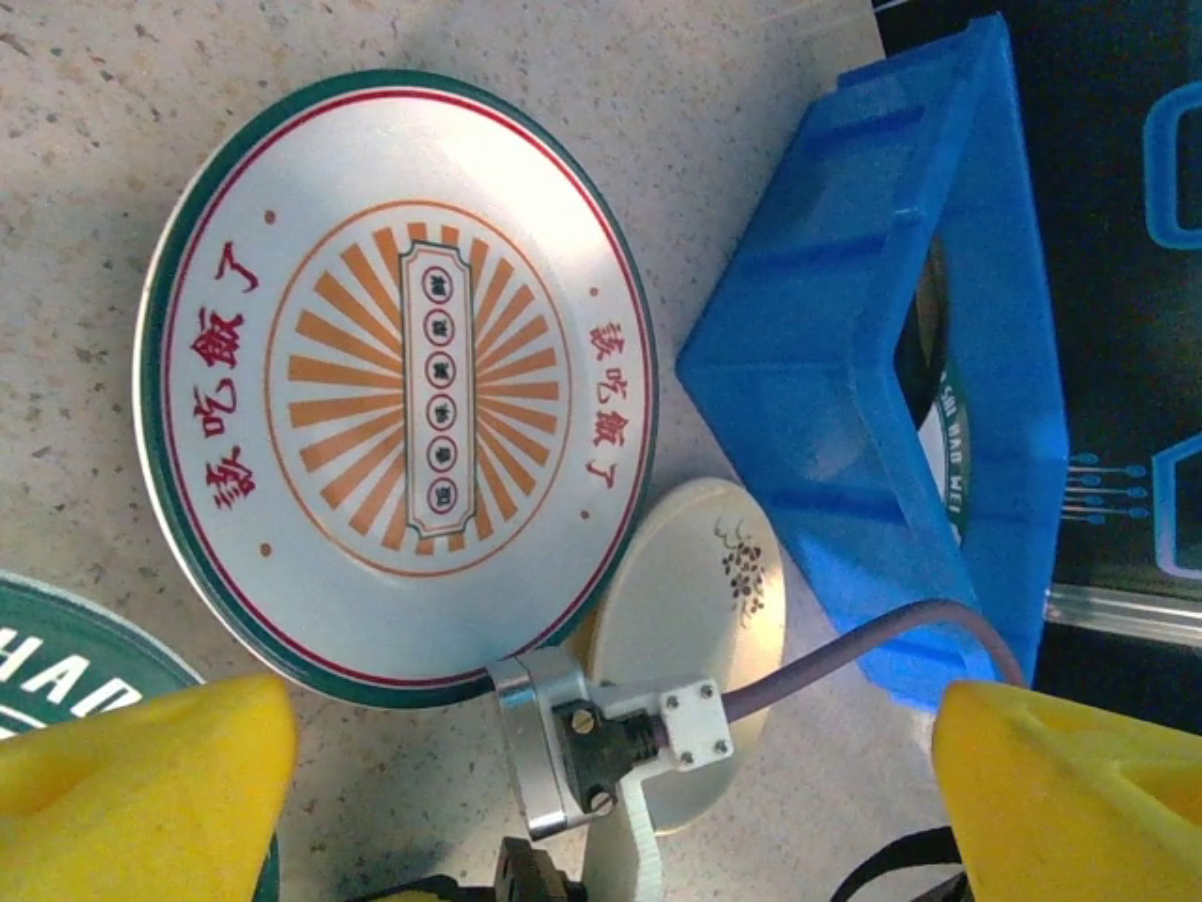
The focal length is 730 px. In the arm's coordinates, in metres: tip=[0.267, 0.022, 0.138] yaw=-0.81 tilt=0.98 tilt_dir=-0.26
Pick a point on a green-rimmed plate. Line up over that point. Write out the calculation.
Green-rimmed plate: pixel (76, 649)
Going straight down, the gripper lands at: (229, 594)
Gap right in the image ≈ -0.027 m
Gap up in the image ≈ -0.007 m
Image right, in the arm's axes = (cos(yaw), sin(yaw)) = (cos(-0.81), sin(-0.81)) = (0.689, -0.724)
Image up, in the arm's axes = (-sin(yaw), cos(yaw)) = (0.724, 0.689)
Move = gap right * image right + gap up * image up = -0.027 * (0.689, -0.724) + (-0.007) * (0.724, 0.689) = (-0.024, 0.015) m
Target = tip + move = (0.267, 0.022) + (-0.024, 0.015) = (0.243, 0.037) m
Length of the move = sqrt((-0.024)^2 + 0.015^2) = 0.028 m
Lined up already (within 0.02 m)? 0.028 >= 0.02, so no
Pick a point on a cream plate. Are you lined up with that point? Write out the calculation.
Cream plate: pixel (705, 583)
Going straight down, the gripper lands at: (229, 594)
Gap right in the image ≈ 0.226 m
Gap up in the image ≈ -0.035 m
Image right, in the arm's axes = (cos(yaw), sin(yaw)) = (cos(-0.81), sin(-0.81)) = (0.689, -0.724)
Image up, in the arm's axes = (-sin(yaw), cos(yaw)) = (0.724, 0.689)
Move = gap right * image right + gap up * image up = 0.226 * (0.689, -0.724) + (-0.035) * (0.724, 0.689) = (0.130, -0.188) m
Target = tip + move = (0.267, 0.022) + (0.130, -0.188) = (0.397, -0.166) m
Length of the move = sqrt(0.130^2 + (-0.188)^2) = 0.229 m
Lined up (within 0.02 m)? 0.229 >= 0.02, so no
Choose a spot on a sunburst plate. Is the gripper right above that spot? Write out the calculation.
Sunburst plate: pixel (404, 376)
Going straight down, the gripper lands at: (229, 594)
Gap right in the image ≈ 0.055 m
Gap up in the image ≈ 0.053 m
Image right, in the arm's axes = (cos(yaw), sin(yaw)) = (cos(-0.81), sin(-0.81)) = (0.689, -0.724)
Image up, in the arm's axes = (-sin(yaw), cos(yaw)) = (0.724, 0.689)
Move = gap right * image right + gap up * image up = 0.055 * (0.689, -0.724) + 0.053 * (0.724, 0.689) = (0.076, -0.003) m
Target = tip + move = (0.267, 0.022) + (0.076, -0.003) = (0.343, 0.019) m
Length of the move = sqrt(0.076^2 + (-0.003)^2) = 0.076 m
Lined up (within 0.02 m)? 0.076 >= 0.02, so no
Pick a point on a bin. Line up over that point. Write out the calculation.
Bin: pixel (883, 376)
Going straight down, the gripper lands at: (229, 594)
Gap right in the image ≈ 0.183 m
Gap up in the image ≈ 0.056 m
Image right, in the arm's axes = (cos(yaw), sin(yaw)) = (cos(-0.81), sin(-0.81)) = (0.689, -0.724)
Image up, in the arm's axes = (-sin(yaw), cos(yaw)) = (0.724, 0.689)
Move = gap right * image right + gap up * image up = 0.183 * (0.689, -0.724) + 0.056 * (0.724, 0.689) = (0.167, -0.094) m
Target = tip + move = (0.267, 0.022) + (0.167, -0.094) = (0.434, -0.072) m
Length of the move = sqrt(0.167^2 + (-0.094)^2) = 0.192 m
Lined up already (within 0.02 m)? 0.192 >= 0.02, so no
